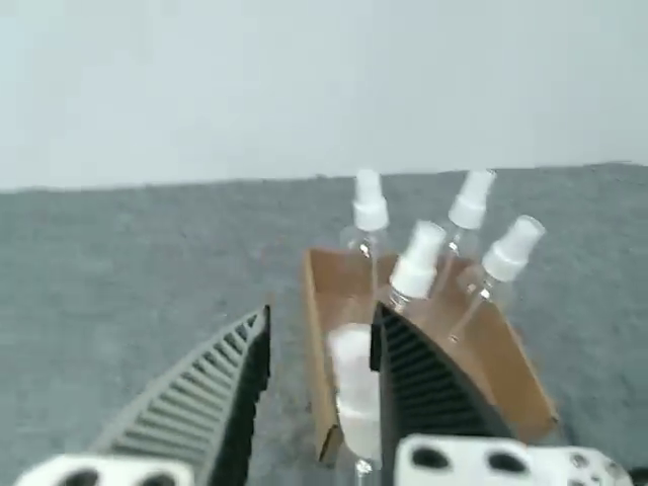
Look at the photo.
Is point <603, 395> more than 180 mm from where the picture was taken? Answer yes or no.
Yes.

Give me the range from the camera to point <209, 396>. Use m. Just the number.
0.090

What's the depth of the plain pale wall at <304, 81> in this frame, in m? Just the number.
0.420

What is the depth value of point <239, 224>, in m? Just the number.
0.406

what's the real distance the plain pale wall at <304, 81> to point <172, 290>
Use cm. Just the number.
22.1

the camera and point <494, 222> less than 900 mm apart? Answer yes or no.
Yes.

